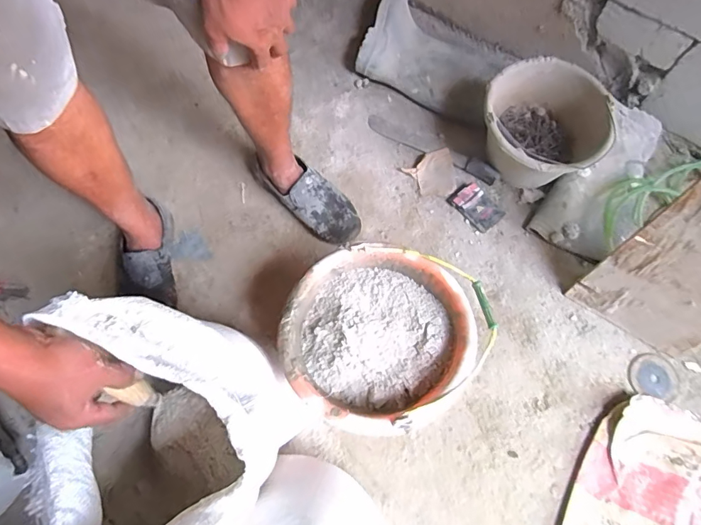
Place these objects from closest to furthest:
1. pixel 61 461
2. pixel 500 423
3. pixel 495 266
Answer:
pixel 61 461 < pixel 500 423 < pixel 495 266

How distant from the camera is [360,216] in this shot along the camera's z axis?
94.0cm

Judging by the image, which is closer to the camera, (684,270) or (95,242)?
(684,270)

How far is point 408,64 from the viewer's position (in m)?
1.03

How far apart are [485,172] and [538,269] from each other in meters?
0.23

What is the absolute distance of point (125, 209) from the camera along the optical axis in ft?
2.51

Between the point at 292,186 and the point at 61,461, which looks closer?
the point at 61,461

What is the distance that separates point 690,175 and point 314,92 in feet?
2.80

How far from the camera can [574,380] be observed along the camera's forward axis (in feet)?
2.68

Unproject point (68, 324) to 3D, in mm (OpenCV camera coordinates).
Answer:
(-265, 59, 421)

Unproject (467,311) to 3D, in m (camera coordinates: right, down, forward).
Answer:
(0.176, 0.073, 0.677)

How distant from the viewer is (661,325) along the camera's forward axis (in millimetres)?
784

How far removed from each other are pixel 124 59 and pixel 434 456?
1105 millimetres

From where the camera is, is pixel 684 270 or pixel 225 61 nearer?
pixel 225 61

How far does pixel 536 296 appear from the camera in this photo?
2.890 feet

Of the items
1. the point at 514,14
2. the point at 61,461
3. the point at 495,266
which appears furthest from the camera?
the point at 514,14

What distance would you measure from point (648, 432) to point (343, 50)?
3.376ft

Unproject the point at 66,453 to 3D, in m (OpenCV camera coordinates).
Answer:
(-0.266, 0.179, 0.422)

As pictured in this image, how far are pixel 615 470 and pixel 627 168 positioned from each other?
598 mm

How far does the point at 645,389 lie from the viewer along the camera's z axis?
81.1 centimetres

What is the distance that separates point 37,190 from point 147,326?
723mm

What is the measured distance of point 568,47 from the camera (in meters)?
1.00

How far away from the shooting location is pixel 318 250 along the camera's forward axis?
0.92 meters
